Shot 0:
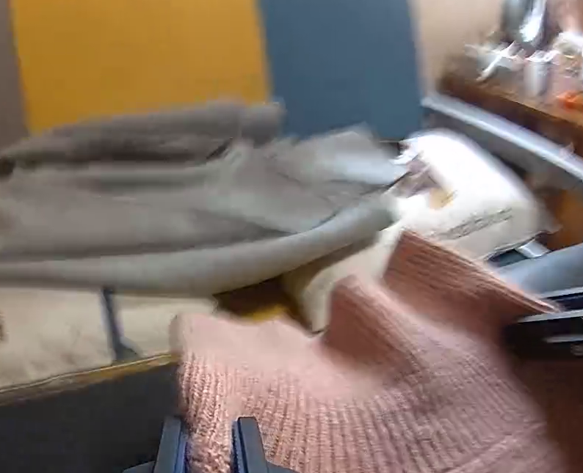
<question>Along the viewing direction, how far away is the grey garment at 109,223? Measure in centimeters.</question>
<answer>47.9</answer>
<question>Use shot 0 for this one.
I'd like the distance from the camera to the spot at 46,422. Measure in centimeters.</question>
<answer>18.7</answer>
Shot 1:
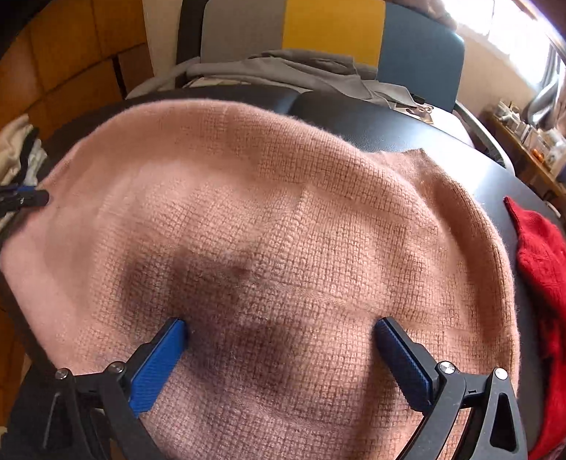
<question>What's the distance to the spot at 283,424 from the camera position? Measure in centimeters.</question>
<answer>7.1</answer>
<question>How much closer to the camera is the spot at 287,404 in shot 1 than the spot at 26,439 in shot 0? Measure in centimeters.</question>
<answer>10.0</answer>
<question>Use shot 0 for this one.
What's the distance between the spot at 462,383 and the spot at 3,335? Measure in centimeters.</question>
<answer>40.6</answer>
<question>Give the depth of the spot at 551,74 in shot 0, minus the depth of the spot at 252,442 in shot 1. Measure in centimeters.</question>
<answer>108.4</answer>
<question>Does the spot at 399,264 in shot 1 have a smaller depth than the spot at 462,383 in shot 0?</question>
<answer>Yes</answer>
